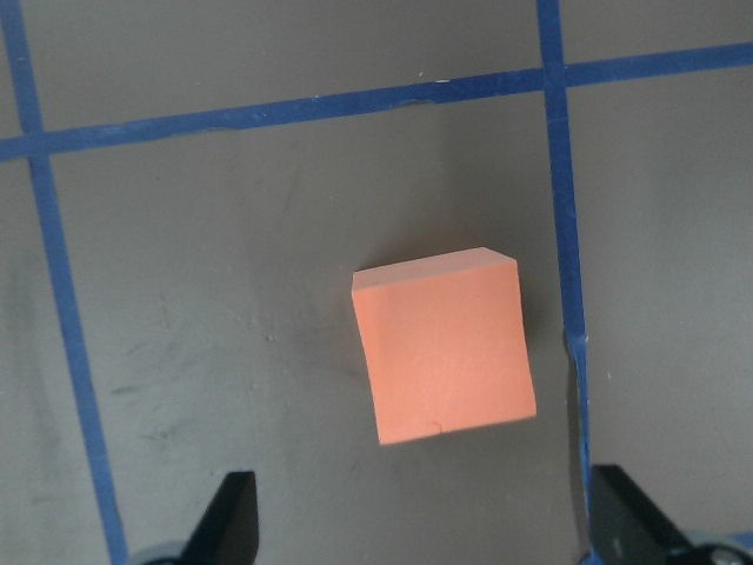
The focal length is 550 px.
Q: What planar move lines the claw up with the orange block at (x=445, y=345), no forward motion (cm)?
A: 1.2 centimetres to the right and 3.0 centimetres up.
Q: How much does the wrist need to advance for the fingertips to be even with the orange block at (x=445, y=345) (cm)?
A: Roughly 4.6 centimetres ahead of the tips.
